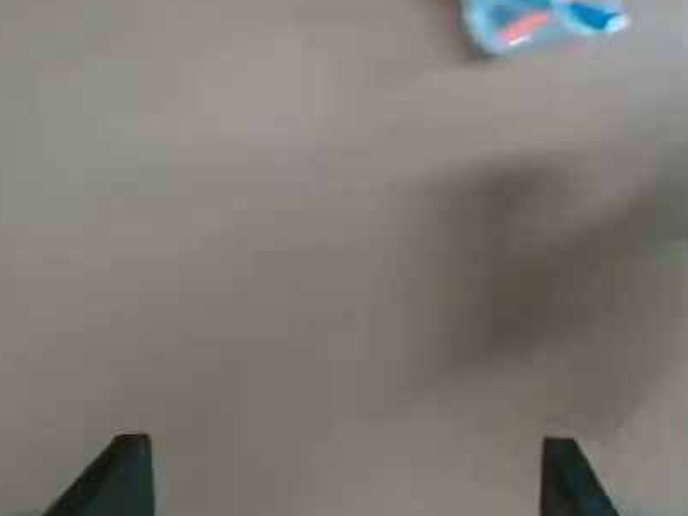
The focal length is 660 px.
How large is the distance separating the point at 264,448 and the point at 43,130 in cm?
26.0

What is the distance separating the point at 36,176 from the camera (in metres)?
0.400

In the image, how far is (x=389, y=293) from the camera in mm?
541

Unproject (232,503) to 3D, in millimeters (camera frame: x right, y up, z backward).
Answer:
(-77, -171, -473)

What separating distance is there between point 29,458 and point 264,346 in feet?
0.526

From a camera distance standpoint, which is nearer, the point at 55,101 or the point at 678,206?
the point at 55,101

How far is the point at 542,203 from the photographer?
64.0 centimetres

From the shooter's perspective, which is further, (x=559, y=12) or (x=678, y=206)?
(x=678, y=206)

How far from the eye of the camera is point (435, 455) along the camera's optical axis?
0.572 metres

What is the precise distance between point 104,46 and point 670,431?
0.728 meters

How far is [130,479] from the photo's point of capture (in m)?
0.134

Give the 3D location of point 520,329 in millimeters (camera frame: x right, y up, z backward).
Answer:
(169, -68, -625)

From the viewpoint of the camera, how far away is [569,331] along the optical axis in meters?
0.666

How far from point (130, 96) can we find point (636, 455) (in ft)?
2.124

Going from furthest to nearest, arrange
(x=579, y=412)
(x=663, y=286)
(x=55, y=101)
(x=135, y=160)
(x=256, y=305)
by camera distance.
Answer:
(x=663, y=286) → (x=579, y=412) → (x=256, y=305) → (x=135, y=160) → (x=55, y=101)

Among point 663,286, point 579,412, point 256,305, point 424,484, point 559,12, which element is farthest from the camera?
point 663,286

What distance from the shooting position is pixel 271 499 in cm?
48.9

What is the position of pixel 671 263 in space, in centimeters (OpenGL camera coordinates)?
(39.2, -0.6, -76.6)

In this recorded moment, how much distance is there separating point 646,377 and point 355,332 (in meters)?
0.409

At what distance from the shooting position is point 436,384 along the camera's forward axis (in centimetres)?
57.1

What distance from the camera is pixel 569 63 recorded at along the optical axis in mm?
659

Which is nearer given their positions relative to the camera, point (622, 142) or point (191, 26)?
point (191, 26)

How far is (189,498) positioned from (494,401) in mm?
289
